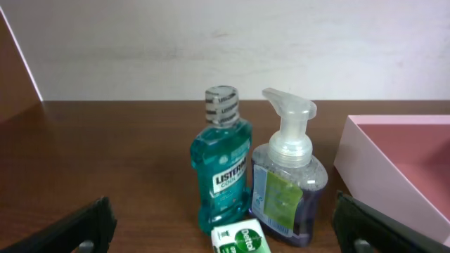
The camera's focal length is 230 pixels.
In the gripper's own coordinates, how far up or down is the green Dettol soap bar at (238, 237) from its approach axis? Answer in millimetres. 137 millimeters down.
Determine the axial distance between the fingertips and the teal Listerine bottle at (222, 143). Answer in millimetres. 116 millimeters.
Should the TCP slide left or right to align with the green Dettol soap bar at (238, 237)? Right.
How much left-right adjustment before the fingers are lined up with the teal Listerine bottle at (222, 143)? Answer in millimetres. 2 millimeters to the left.
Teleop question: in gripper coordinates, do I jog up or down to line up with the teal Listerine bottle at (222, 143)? Down.
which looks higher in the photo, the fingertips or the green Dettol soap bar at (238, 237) The fingertips.
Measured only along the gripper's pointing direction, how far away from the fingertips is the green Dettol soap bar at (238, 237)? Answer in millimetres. 92 millimeters.
